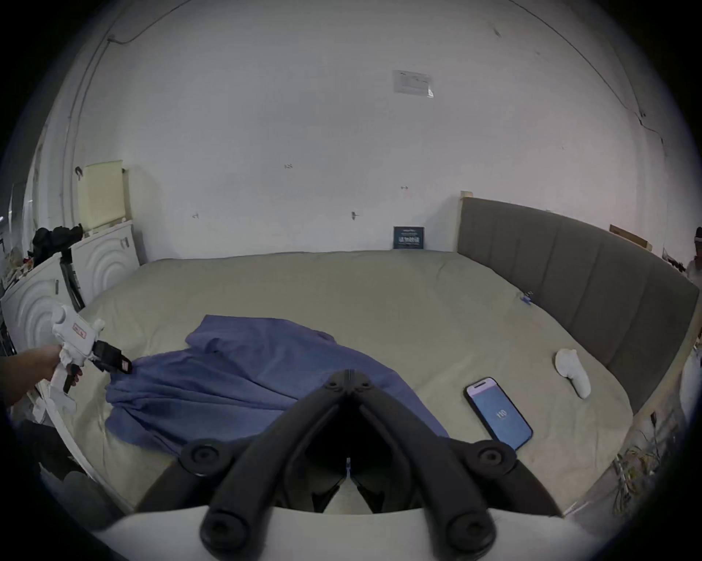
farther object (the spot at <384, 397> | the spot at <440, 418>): the spot at <440, 418>
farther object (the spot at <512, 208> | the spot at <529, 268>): the spot at <512, 208>
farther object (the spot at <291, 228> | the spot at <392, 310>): the spot at <291, 228>
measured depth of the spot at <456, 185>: 1.010m
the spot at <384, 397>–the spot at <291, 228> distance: 1.125m
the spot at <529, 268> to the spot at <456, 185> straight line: 0.710m
